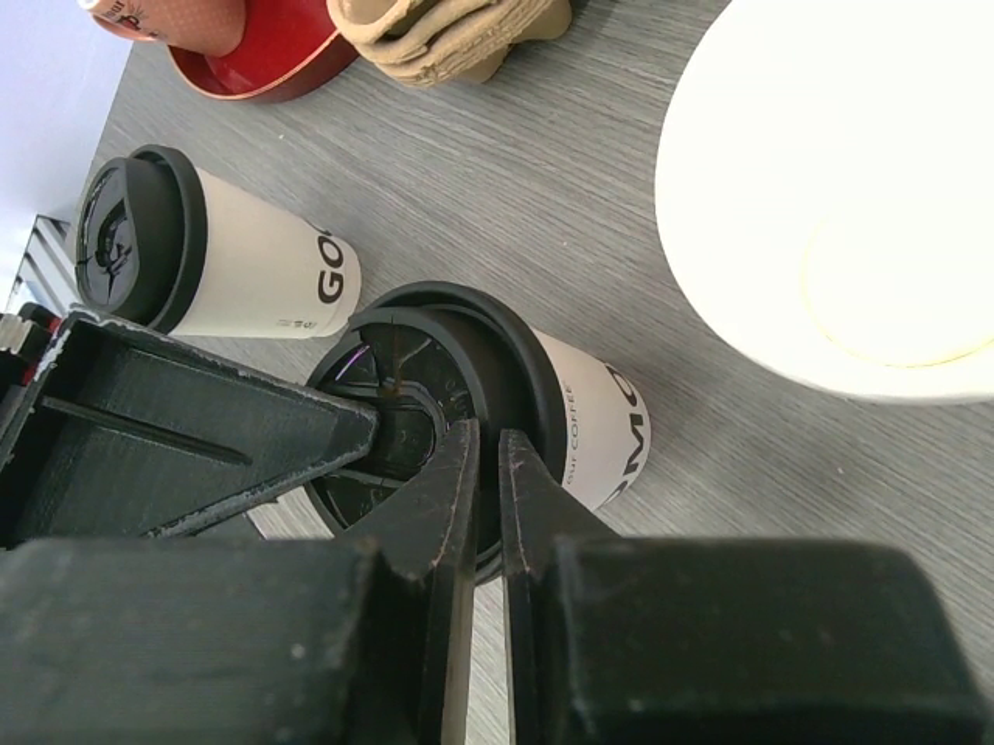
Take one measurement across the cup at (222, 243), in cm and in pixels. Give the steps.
Real size ≈ 7.3 cm
Opposite edges: (192, 334), (241, 189)
Apparent size = √((241 − 192)² + (334 − 189)²) = 153 px
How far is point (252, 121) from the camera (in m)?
0.431
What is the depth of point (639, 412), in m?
0.229
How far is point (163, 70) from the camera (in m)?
0.512
